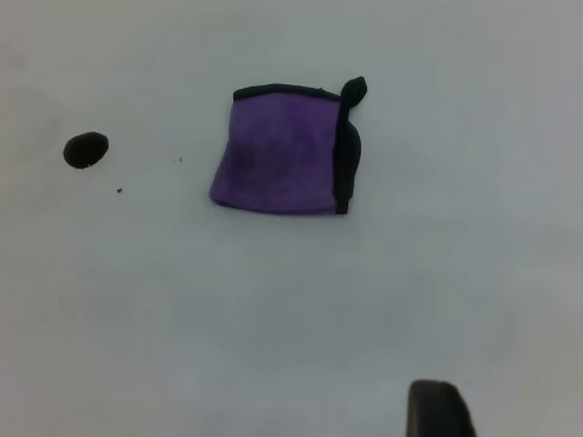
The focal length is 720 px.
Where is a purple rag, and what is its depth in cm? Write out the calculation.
Pixel: (294, 149)
Opposite edges: (229, 136), (359, 150)
Size in the image = √((359 − 229)² + (150 − 136)²) = 131 px
Physical size ≈ 10.9 cm
Distance from the camera = focal length × physical size ÷ size in the image = 720 × 10.9 ÷ 131 = 59.9 cm
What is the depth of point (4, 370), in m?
0.511
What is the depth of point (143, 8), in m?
0.671
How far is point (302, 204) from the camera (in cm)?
56.7
